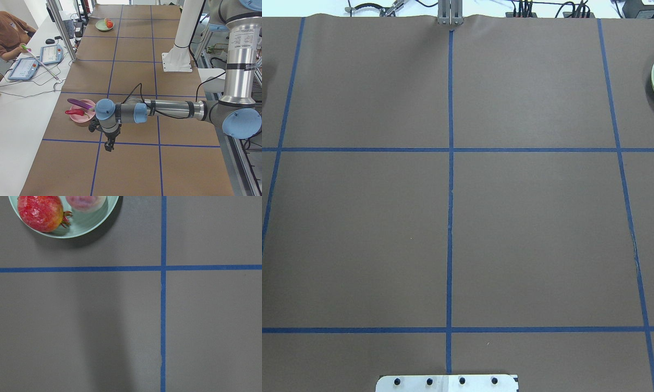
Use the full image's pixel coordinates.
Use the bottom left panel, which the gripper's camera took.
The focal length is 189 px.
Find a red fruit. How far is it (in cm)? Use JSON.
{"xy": [39, 213], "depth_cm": 33.3}
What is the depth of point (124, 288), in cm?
39.8
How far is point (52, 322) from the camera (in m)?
0.409
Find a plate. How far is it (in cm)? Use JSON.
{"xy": [78, 228], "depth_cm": 38.3}
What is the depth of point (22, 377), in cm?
41.8
